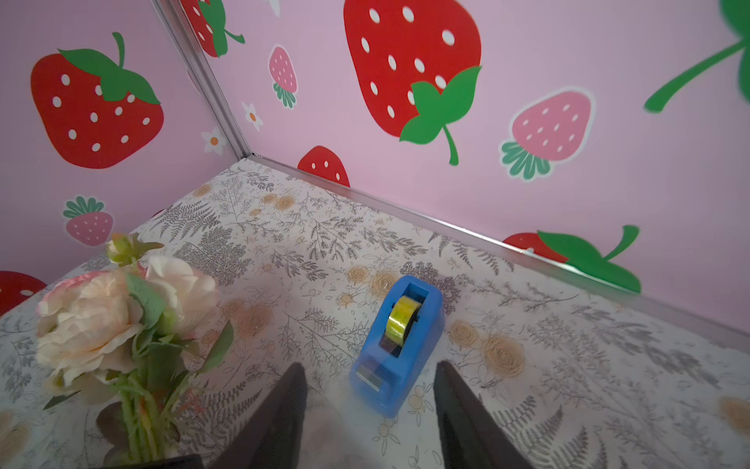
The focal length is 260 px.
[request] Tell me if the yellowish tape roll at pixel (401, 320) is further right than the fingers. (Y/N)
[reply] Y.
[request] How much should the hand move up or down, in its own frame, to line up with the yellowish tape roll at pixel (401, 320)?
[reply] You'd move 9.1 centimetres down.
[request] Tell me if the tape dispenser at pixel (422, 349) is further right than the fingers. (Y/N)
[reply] Y.
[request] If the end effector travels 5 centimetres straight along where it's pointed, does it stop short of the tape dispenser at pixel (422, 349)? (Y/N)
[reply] Y.
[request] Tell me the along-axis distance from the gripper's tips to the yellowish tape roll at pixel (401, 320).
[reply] Around 12.1 centimetres to go.
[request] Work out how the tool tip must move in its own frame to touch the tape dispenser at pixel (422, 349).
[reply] Move 4.8 centimetres right, 11.8 centimetres down and 11.4 centimetres forward.
